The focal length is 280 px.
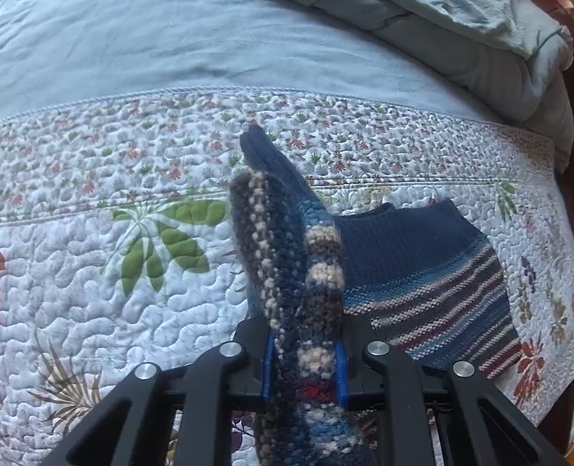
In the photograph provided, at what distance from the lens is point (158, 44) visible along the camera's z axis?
1.113ft

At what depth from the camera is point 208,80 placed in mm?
346

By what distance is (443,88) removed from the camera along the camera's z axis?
1.663ft

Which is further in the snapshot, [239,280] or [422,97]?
[422,97]

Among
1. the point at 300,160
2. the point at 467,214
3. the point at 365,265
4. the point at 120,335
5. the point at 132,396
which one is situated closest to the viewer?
the point at 132,396

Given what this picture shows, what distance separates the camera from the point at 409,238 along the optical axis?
12.87 inches

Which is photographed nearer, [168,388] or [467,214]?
[168,388]

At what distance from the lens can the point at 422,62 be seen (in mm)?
519

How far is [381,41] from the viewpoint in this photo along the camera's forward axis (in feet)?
1.641

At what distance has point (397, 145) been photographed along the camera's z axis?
0.401 meters

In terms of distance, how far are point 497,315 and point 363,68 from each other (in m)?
0.485

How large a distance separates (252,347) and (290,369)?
1.5 cm

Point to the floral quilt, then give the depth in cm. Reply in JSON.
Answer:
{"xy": [88, 259], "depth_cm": 22.5}

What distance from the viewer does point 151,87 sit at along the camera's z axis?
31.3 centimetres

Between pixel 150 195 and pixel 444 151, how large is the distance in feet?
1.518

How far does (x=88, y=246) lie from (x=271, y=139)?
246 mm

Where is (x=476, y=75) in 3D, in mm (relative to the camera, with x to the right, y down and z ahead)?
(459, -382, 489)

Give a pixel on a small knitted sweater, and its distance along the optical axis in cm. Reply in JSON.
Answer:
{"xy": [423, 272], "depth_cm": 30.1}

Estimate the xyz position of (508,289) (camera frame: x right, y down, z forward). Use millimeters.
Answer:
(395, 107, 383)
